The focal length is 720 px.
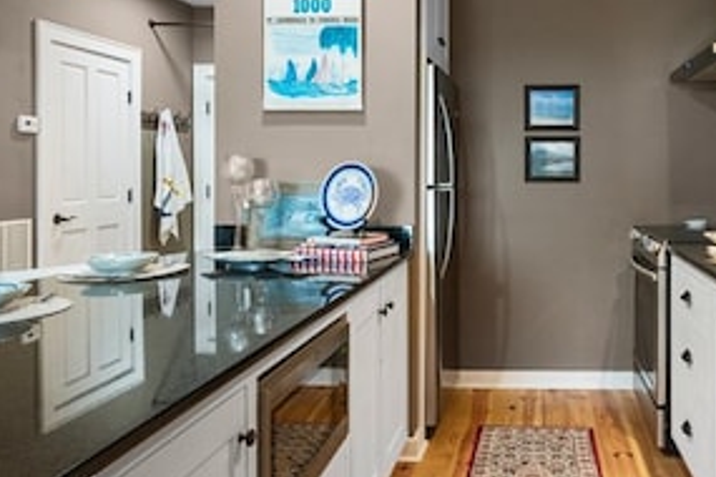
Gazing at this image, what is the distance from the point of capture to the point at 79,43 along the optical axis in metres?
5.15

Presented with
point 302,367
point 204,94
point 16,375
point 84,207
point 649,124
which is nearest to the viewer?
point 16,375

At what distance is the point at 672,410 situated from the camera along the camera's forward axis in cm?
281

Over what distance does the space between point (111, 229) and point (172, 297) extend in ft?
12.7

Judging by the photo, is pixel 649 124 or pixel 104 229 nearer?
pixel 649 124

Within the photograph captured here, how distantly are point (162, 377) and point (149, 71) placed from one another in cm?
515

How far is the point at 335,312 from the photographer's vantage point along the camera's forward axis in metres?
1.93

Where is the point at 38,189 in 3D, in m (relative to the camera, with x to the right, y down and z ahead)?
(-1.87, -0.31, 4.91)

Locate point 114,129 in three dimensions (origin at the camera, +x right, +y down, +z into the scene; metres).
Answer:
(-1.64, -0.78, 5.53)

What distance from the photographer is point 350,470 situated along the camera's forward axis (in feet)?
6.96

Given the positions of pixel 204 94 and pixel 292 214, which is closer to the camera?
pixel 292 214

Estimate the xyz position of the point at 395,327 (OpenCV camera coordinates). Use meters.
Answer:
(0.16, 0.34, 2.78)

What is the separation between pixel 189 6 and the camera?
6.31 meters

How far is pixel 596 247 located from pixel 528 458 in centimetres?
134

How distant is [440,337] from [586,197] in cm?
121

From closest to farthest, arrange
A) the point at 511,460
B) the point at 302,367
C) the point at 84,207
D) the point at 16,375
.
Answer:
1. the point at 16,375
2. the point at 302,367
3. the point at 511,460
4. the point at 84,207

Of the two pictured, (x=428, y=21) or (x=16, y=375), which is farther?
(x=428, y=21)

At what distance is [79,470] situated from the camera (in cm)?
84

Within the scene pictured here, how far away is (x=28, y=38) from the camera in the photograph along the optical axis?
4.78 meters

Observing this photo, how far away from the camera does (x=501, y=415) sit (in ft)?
11.6

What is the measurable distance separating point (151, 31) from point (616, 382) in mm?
4374

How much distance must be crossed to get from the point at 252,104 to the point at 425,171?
2.59 ft

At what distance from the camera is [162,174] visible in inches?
235
